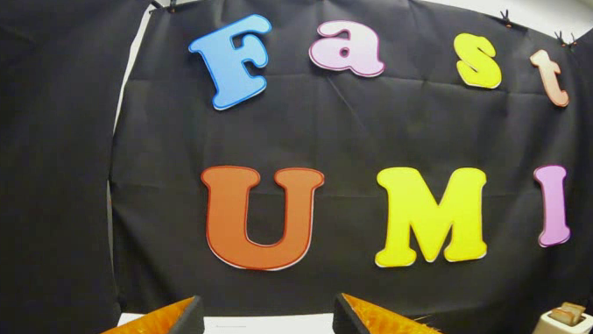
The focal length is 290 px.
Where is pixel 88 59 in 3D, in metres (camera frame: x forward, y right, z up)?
(0.548, -0.558, 0.343)

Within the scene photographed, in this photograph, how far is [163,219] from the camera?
25.04 inches

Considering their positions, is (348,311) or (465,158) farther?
(465,158)

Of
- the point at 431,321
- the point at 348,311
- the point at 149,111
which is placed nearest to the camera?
the point at 348,311

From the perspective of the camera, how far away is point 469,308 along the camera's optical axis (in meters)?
0.565

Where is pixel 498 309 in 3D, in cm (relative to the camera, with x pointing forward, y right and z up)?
(54.4, 59.7, -45.3)

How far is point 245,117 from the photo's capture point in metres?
0.707

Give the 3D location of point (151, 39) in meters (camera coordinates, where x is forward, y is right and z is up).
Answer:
(0.754, -0.478, 0.495)

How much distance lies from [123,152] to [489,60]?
45.83 inches

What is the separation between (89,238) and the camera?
53.7cm

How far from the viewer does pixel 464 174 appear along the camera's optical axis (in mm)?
645

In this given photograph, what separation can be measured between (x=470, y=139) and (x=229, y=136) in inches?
25.70

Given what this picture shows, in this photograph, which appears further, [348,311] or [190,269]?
[190,269]

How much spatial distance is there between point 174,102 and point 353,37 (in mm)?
560

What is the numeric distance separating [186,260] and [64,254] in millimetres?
318

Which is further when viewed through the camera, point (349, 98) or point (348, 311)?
point (349, 98)

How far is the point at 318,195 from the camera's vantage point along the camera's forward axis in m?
0.656

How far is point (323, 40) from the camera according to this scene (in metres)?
0.737

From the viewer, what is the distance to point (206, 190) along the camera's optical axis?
0.668 m

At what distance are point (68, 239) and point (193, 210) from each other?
1.112 feet

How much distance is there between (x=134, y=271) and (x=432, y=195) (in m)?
0.811

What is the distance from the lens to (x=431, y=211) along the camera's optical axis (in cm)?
63.2

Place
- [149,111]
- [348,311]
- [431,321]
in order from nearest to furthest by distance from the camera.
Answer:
[348,311], [431,321], [149,111]
